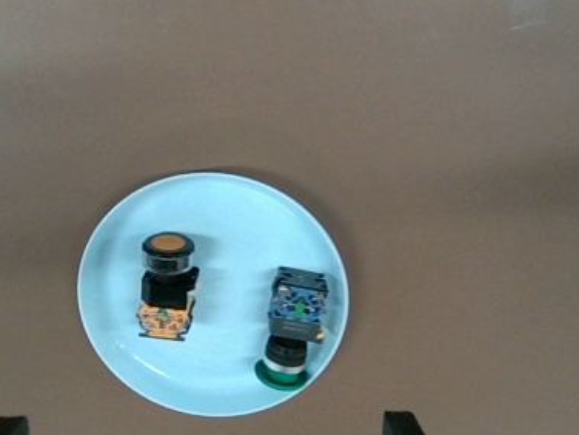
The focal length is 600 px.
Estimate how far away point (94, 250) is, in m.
0.41
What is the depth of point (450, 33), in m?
0.36
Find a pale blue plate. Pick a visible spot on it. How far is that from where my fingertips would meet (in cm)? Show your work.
Where the fingertips would meet: pixel (210, 425), depth ≈ 16.4 cm
Pale blue plate: pixel (248, 230), depth ≈ 40.7 cm
Ahead = object depth - fingertip depth = 40.7 - 16.4 = 24.3 cm
Right of the fingertips ≈ 1.1 cm
Down from the fingertips ≈ -4.1 cm
Straight-line distance = √(ahead² + right² + down²) = √(24.3² + 1.1² + (-4.1)²) = 24.7 cm
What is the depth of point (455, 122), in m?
0.38
